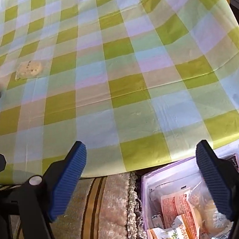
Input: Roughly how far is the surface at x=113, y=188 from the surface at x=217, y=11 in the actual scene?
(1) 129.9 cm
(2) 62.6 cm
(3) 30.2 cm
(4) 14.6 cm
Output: 3
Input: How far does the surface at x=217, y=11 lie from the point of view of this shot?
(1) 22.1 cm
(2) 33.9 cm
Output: 1
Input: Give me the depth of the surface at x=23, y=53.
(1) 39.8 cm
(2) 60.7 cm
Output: 1
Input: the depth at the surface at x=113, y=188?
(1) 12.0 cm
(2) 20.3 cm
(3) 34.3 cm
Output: 2
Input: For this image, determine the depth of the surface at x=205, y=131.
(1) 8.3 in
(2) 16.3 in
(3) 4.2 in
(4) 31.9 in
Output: 1
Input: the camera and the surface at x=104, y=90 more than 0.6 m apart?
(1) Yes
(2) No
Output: 2
